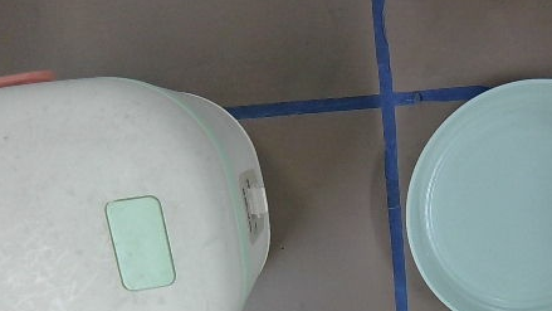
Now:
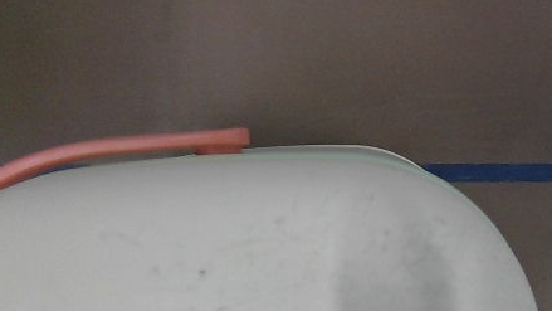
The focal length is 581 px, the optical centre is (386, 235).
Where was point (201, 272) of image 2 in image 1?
[5, 138]
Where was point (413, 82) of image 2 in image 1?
[218, 47]
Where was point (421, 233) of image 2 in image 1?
[123, 109]
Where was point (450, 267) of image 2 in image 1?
[141, 126]
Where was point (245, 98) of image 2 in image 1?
[100, 69]
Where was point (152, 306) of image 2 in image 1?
out of view
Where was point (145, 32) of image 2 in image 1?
[24, 27]
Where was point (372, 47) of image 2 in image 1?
[186, 25]
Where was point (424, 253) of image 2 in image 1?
[125, 120]
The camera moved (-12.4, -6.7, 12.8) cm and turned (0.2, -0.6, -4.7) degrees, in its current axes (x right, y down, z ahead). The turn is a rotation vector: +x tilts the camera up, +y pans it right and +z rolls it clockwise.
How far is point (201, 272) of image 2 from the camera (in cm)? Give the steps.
Same point in image 1: (5, 138)
Lens distortion: small
With the camera's turn undone = (5, 138) rotated by (-0.2, 0.6, 4.7) degrees = (23, 110)
Shift in x = 23 − 201 = -178 px
Pixels from centre = 23 − 386 = -363 px
Depth = (focal length × move right − pixels from centre × move ahead) / shift = (581 × (-12.4) − (-363) × 12.8) / (-178) = (-7204.4 − (-4646.4)) / (-178) = -2558 / (-178) = 14.4 cm
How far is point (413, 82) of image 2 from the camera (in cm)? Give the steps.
Same point in image 1: (218, 47)
Lens distortion: small
With the camera's turn undone = (218, 47) rotated by (-0.2, 0.6, 4.7) degrees = (241, 37)
Shift in x = 241 − 413 = -172 px
Pixels from centre = 241 − 386 = -145 px
Depth = (focal length × move right − pixels from centre × move ahead) / shift = (581 × (-12.4) − (-145) × 12.8) / (-172) = (-7204.4 − (-1856)) / (-172) = -5348.4 / (-172) = 31.1 cm
